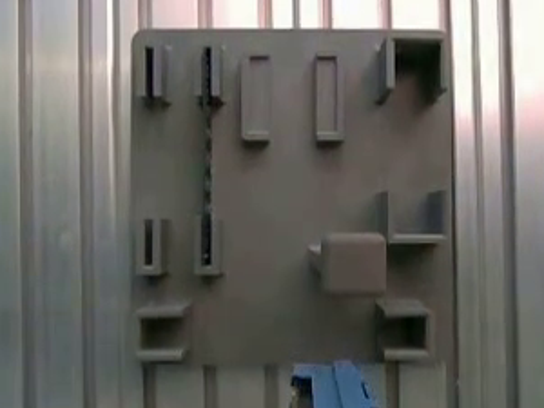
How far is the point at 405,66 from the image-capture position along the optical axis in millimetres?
467

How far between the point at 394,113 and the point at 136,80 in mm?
164

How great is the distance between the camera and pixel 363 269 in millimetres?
324

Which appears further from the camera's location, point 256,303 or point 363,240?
point 256,303

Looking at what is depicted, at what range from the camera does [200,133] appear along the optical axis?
46.5 cm

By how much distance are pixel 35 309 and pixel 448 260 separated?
0.270m

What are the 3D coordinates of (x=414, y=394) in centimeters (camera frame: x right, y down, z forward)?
(9.3, 12.4, 46.1)

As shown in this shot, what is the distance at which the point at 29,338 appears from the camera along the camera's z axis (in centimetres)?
46.8

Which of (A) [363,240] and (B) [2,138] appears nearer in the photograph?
(A) [363,240]

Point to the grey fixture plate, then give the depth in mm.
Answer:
[289,200], 462 mm

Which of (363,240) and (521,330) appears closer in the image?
(363,240)

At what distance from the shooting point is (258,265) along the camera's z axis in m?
0.462

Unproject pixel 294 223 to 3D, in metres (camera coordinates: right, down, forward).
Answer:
(0.015, 0.013, 0.462)

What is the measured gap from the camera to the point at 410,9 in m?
0.477

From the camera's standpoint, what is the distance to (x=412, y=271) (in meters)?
0.462

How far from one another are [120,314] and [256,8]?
219 millimetres

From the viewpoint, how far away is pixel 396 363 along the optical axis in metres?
0.463

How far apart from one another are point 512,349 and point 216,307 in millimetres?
195
